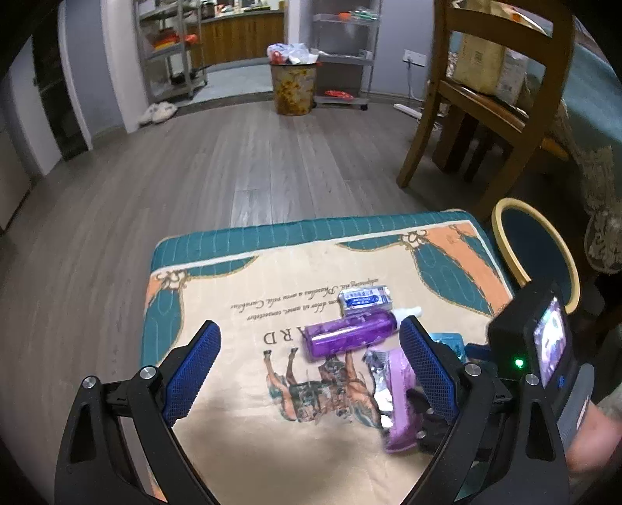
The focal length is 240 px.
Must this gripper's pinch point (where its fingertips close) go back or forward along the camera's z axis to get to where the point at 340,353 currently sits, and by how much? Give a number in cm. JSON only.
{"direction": "forward", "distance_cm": 9.8}

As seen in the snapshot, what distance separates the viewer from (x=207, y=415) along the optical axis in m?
0.18

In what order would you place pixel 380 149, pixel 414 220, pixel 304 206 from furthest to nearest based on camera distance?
pixel 380 149 → pixel 304 206 → pixel 414 220

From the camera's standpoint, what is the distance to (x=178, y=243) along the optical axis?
11.38 inches

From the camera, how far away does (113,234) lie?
0.60 meters

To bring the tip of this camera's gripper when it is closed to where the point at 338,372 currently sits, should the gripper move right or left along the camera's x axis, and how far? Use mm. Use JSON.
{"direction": "right", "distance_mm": 27}

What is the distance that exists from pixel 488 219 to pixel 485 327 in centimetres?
32.5

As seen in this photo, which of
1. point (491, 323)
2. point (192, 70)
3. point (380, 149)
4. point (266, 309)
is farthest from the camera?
point (192, 70)

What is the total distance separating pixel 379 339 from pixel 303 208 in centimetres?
51.1

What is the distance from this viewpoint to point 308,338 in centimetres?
20.9

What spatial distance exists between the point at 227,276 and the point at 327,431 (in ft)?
0.66

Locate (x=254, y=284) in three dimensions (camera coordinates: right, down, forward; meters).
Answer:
(-0.065, 0.032, 0.266)

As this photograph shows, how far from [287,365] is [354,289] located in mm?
108

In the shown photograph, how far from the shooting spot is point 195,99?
1387 millimetres

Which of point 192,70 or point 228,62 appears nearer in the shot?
point 192,70

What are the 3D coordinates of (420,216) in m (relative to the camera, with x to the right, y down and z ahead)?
(0.168, -0.062, 0.339)

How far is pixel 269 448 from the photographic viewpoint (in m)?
0.17

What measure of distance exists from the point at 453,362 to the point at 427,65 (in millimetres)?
1815

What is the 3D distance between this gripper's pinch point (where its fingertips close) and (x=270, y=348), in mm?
120

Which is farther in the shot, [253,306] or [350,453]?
[253,306]

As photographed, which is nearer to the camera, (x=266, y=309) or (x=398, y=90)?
(x=266, y=309)

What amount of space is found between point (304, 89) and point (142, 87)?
129.6 cm

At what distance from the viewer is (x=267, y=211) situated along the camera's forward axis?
66.2cm

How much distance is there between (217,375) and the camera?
0.669ft

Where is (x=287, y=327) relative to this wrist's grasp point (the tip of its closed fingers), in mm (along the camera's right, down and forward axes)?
(-25, 39, 110)

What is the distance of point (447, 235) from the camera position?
32.1cm

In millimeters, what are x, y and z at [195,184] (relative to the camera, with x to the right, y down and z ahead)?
(-404, -252, 738)
